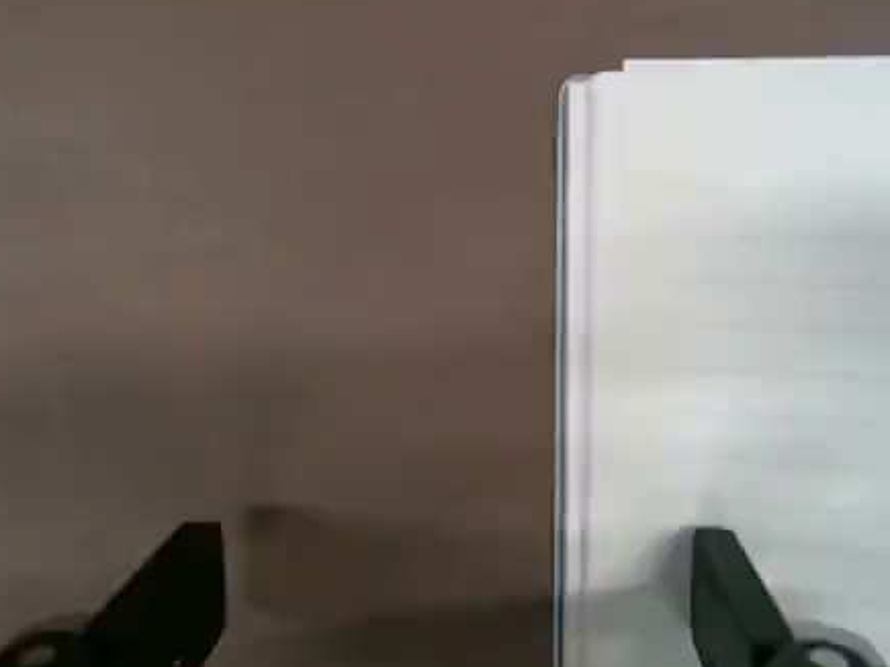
<question>Depth to the notebook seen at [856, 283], please. Use inches.</question>
<answer>Approx. 5.5 inches.</answer>
<question>What direction, left or right, puts the gripper in line with the notebook?</question>
<answer>Right.</answer>
